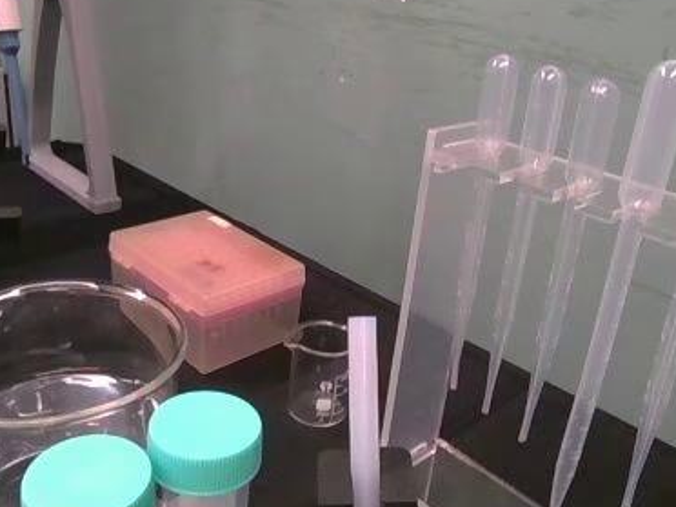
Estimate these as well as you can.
**Tell me the distance between the camera and the pipette stand at (415, 297).**
About 325 mm.

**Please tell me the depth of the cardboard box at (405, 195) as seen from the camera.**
Not in this picture.

**I want the depth gap: how far behind the spot at (211, 424) is the spot at (673, 491)?**
About 178 mm.

**how far between the spot at (99, 457) and the spot at (59, 491)**
About 15 mm.

